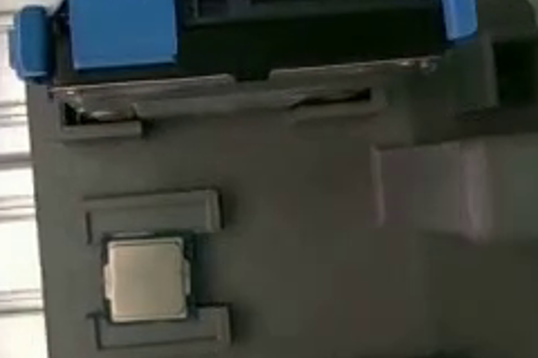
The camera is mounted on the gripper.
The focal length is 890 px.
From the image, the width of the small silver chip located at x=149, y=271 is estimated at 0.033 m.
